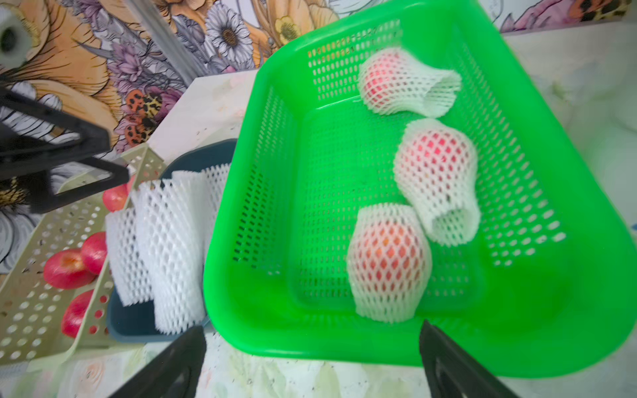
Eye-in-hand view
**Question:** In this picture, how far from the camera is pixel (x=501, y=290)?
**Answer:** 17.2cm

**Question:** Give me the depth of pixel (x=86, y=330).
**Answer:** 22.9cm

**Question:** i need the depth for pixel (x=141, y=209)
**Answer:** 22.0cm

